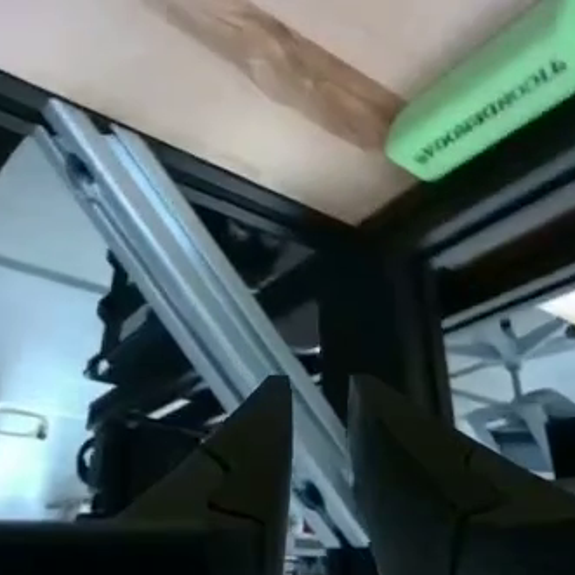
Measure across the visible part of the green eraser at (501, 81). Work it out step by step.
Real size ≈ 2.2 cm
Edges: (479, 50), (529, 121)
Apparent size = sqrt((529 - 479)^2 + (121 - 50)^2) = 87 px
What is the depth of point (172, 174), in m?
0.182
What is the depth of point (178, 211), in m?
0.166
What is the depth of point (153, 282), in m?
0.167
